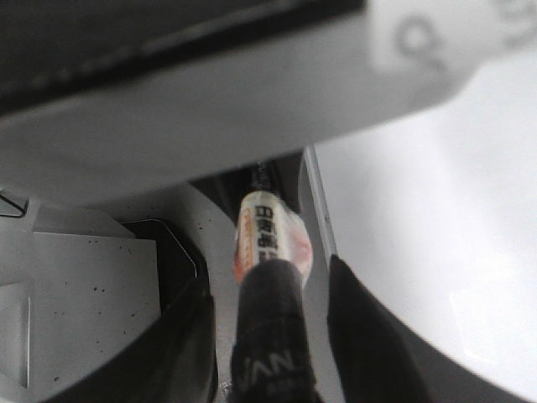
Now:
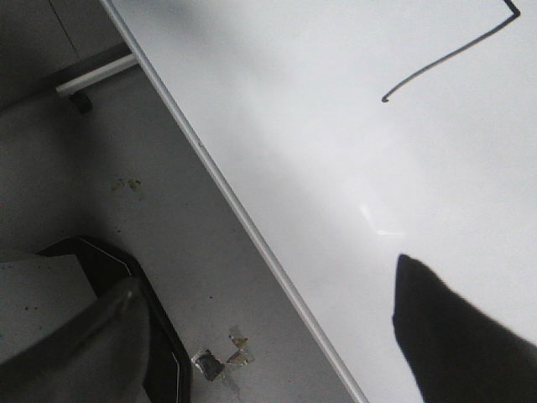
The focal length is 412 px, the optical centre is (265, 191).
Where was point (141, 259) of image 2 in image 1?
[210, 263]
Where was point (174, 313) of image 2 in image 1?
[221, 331]
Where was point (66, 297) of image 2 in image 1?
[133, 286]
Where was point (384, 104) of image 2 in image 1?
out of view
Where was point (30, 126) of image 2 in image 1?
hidden
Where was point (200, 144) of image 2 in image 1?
[331, 220]
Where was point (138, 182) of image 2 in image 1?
hidden
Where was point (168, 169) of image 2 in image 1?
hidden
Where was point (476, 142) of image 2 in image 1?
out of view
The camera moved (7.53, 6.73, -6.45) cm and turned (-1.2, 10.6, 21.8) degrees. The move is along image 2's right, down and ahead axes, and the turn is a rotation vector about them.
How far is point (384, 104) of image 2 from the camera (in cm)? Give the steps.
In image 1: out of view, so can't triangulate
Estimated depth ~ 34.0 cm
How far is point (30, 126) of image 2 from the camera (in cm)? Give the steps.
In image 1: hidden, so can't triangulate
Estimated depth ~ 124.0 cm
